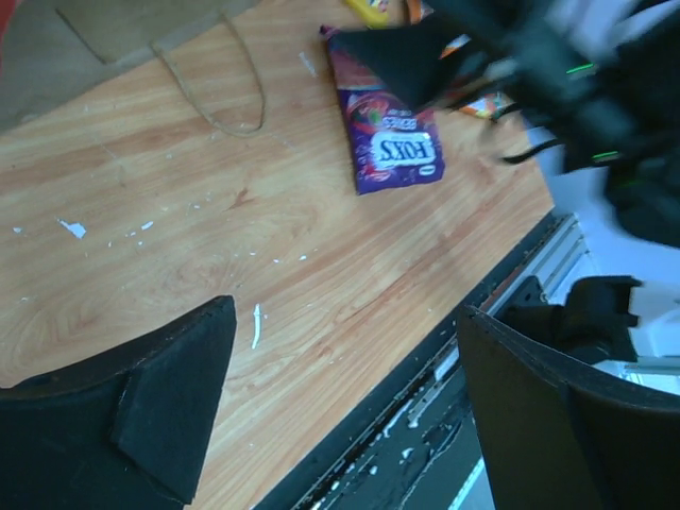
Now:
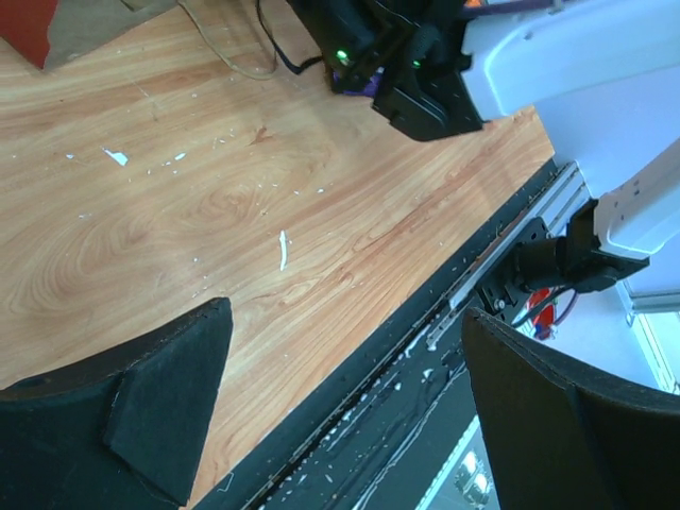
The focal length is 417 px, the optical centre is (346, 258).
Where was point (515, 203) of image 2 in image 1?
[511, 259]
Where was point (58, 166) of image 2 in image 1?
[3, 241]
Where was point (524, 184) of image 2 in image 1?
[521, 239]
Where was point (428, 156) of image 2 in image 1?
[422, 215]
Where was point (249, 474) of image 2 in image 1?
out of view
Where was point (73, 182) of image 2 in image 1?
[19, 259]
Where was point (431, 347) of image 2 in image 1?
[413, 424]
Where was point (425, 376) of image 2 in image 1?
[404, 457]
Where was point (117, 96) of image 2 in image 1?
[80, 159]
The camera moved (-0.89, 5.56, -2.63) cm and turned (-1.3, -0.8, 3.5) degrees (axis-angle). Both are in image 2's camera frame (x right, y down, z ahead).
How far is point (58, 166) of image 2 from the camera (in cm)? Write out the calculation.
Same point in image 1: (3, 241)
Lens distortion: small
Corrected for the turn = (3, 241) rotated by (1.3, 0.8, -3.5) degrees = (12, 252)
Parallax in y = 252 - 166 = 86 px
Pixels from centre = 252 - 258 = -6 px
Depth = (focal length · move down - pixels from centre · move ahead) / parallax = (417 · 5.56 - (-6) · (-2.63)) / 86 = (2318.52 - 15.78) / 86 = 2302.74 / 86 = 26.8 cm
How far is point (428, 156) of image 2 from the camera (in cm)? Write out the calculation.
Same point in image 1: (422, 215)
Lens distortion: small
Corrected for the turn = (422, 215) rotated by (1.3, 0.8, -3.5) degrees = (425, 201)
Parallax in y = 201 - 156 = 45 px
Pixels from centre = 201 - 258 = -57 px
Depth = (focal length · move down - pixels from centre · move ahead) / parallax = (417 · 5.56 - (-57) · (-2.63)) / 45 = (2318.52 - 149.91) / 45 = 2168.61 / 45 = 48.2 cm
